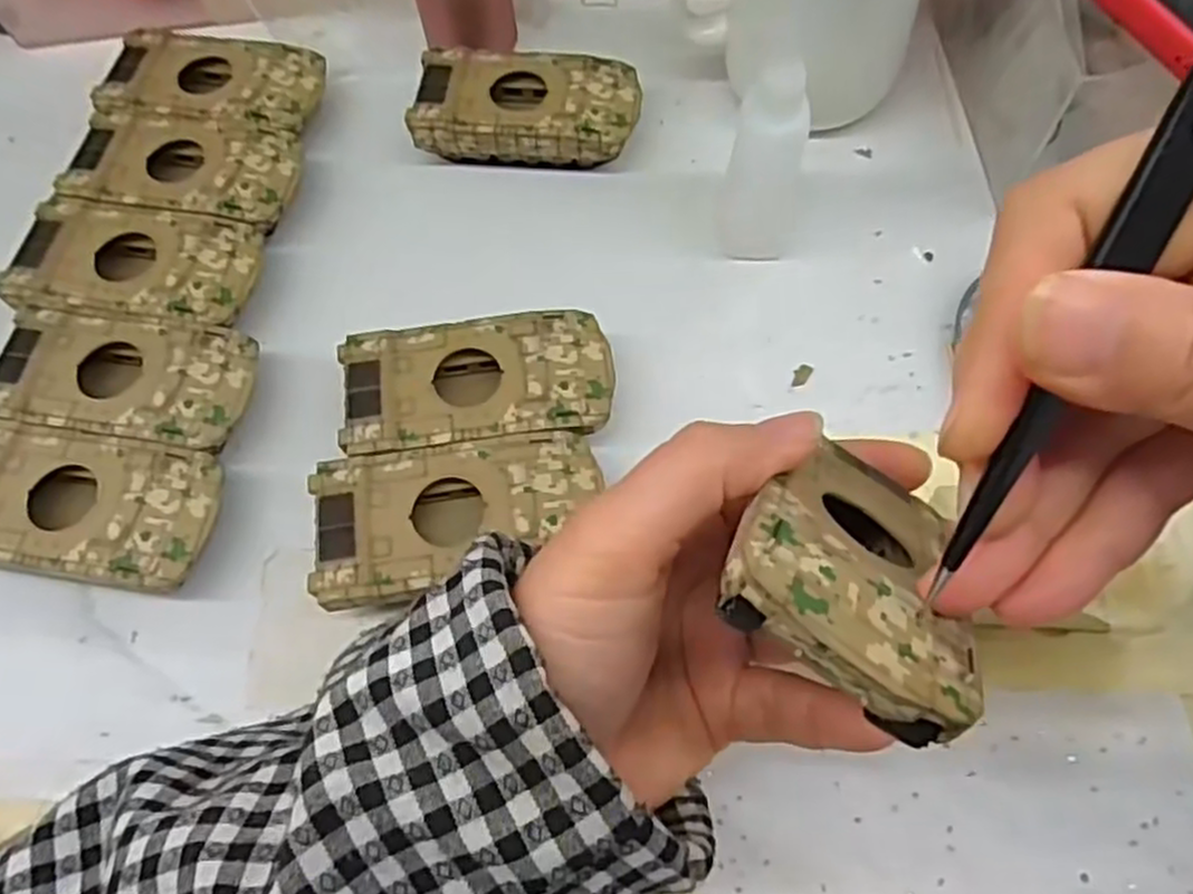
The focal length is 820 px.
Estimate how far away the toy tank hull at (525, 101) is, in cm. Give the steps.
Edges: (407, 108), (638, 120)
Real size ≈ 10.3 cm
Size in the image = √((638 - 407)² + (120 - 108)²) = 231 px
Depth = focal length · real size / size in the image = 820 · 10.3 / 231 = 36.6 cm
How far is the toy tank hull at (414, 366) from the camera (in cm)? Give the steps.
Edges: (346, 392), (614, 366)
Real size ≈ 10.1 cm
Size in the image = √((614 - 346)² + (392 - 366)²) = 269 px
Depth = focal length · real size / size in the image = 820 · 10.1 / 269 = 30.8 cm
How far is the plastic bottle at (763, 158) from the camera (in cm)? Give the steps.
Edges: (783, 57), (749, 259)
Real size ≈ 7.8 cm
Size in the image = √((783 - 749)² + (259 - 57)²) = 205 px
Depth = focal length · real size / size in the image = 820 · 7.8 / 205 = 31.2 cm
